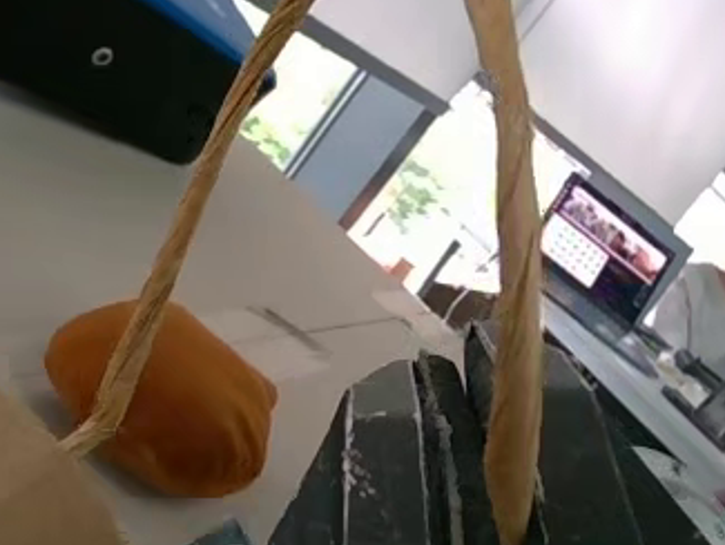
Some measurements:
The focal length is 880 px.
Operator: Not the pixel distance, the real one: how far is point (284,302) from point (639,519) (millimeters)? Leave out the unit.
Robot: 538
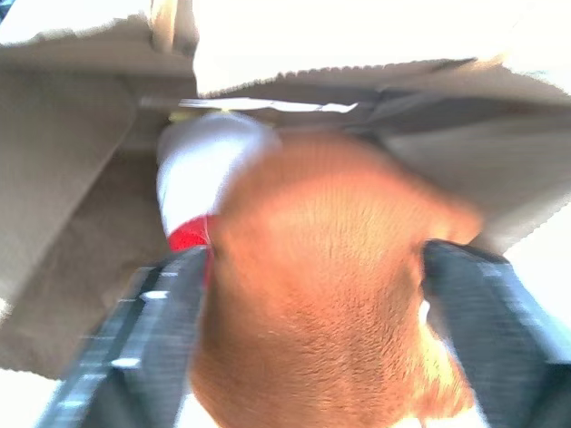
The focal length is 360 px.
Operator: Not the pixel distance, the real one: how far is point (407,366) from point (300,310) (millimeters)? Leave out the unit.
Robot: 31
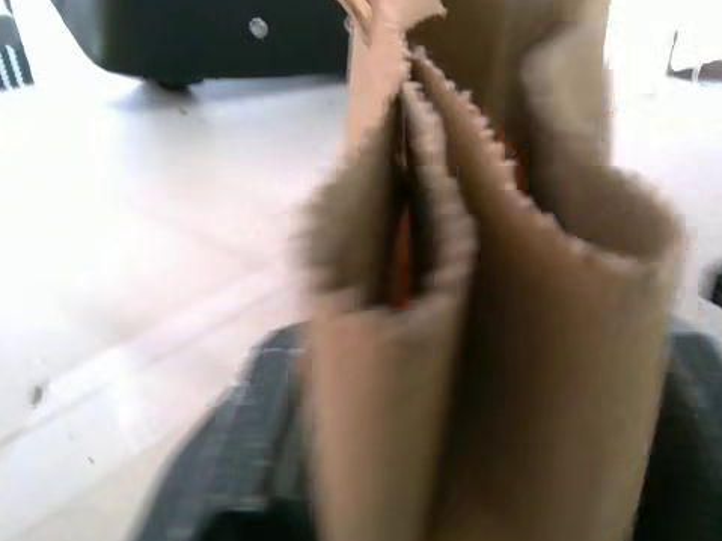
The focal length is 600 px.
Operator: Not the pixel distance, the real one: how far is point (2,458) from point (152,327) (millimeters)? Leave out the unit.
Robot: 79
